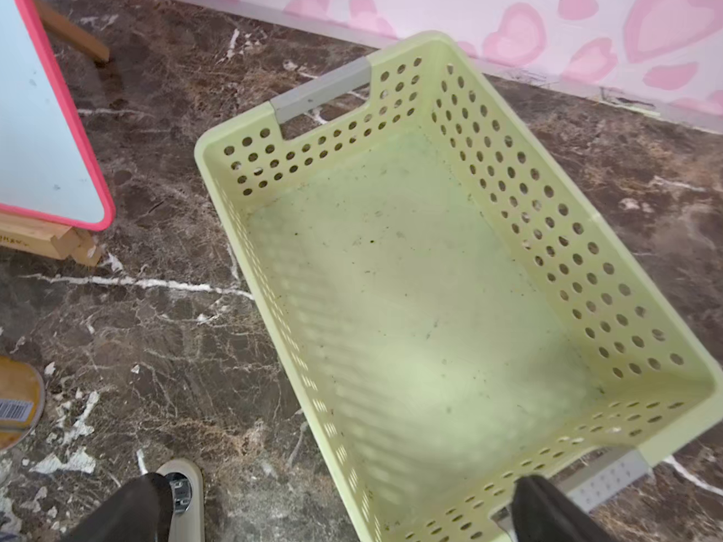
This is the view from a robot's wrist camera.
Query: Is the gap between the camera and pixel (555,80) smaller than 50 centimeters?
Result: Yes
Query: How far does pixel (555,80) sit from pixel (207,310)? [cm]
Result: Somewhere around 40 centimeters.
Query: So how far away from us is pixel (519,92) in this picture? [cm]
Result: Roughly 39 centimeters from the viewpoint.
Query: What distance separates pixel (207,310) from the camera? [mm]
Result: About 298 millimeters from the camera.
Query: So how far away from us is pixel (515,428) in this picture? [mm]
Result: Roughly 277 millimeters.
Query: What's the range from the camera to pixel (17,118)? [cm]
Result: I'd say 21 centimeters.
